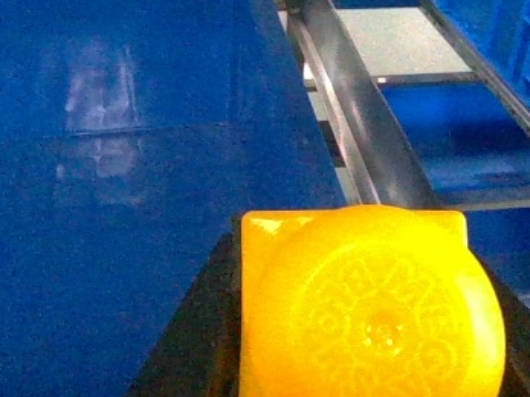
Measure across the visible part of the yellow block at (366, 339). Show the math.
True size ≈ 2.9 cm
Edge pixels: (242, 339), (503, 339)
Apparent size = 503 - 242 = 261 px
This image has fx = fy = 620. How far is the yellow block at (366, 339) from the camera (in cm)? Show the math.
Distance = focal length × true size / apparent size = 620 × 2.9 / 261 = 6.9 cm
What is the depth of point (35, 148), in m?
0.548
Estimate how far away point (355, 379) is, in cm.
6.2
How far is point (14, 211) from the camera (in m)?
0.492
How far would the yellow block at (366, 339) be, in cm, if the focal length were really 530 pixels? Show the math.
Distance = focal length × true size / apparent size = 530 × 2.9 / 261 = 5.9 cm
